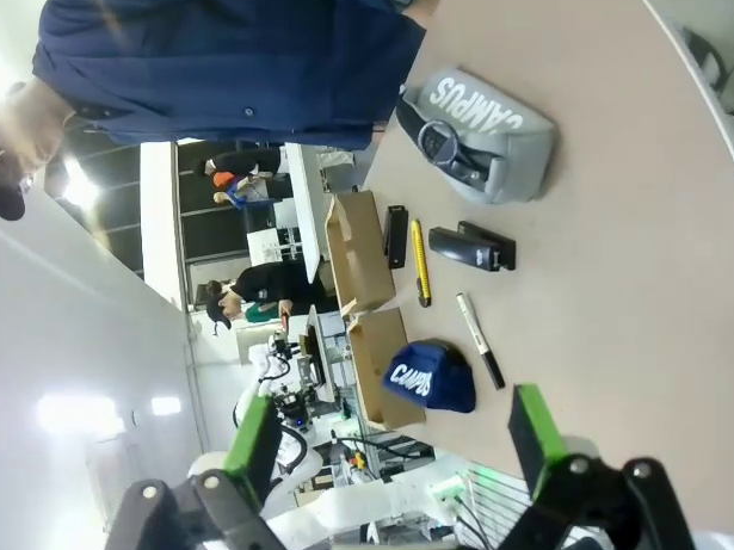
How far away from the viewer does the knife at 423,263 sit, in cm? About 68.9 cm.
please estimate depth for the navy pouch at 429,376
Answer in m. About 0.608 m.
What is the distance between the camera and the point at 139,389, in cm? About 348.1 cm.
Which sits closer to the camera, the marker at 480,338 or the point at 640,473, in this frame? The point at 640,473.
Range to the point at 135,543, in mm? About 73 mm.
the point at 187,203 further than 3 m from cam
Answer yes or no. Yes.
